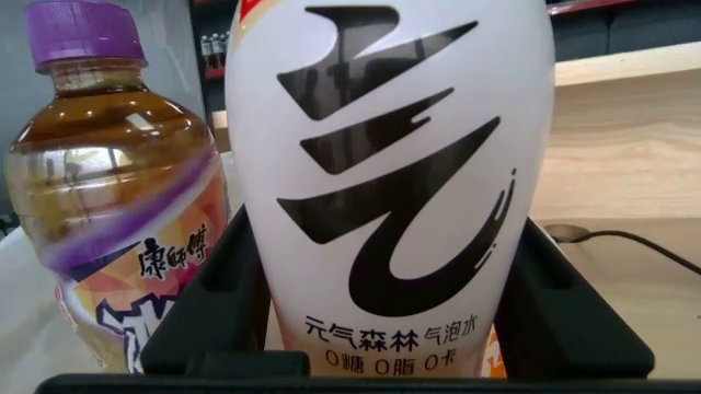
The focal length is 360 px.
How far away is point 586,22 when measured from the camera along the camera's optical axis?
5.114 ft

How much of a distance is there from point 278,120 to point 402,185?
0.02 metres

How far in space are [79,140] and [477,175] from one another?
0.11m

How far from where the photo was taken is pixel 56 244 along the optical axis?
10.1 centimetres

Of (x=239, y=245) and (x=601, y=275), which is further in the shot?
(x=601, y=275)

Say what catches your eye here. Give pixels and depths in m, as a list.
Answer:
- bottle (390,164): 0.060 m

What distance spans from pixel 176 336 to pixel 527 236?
0.09 meters

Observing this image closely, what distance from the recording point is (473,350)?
8.8 centimetres

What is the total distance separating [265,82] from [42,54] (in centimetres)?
9.3

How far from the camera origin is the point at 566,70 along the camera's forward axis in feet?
0.97

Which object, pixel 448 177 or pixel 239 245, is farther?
pixel 239 245

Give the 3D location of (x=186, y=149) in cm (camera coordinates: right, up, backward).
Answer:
(-5.3, 1.6, -11.7)

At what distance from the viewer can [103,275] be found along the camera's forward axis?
104mm

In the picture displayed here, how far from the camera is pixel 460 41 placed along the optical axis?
0.05 metres

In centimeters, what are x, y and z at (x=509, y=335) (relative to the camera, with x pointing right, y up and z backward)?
(4.0, -3.4, -8.8)

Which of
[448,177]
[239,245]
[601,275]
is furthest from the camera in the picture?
[601,275]

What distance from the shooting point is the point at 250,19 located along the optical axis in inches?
2.38

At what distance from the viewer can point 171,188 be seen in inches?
4.40
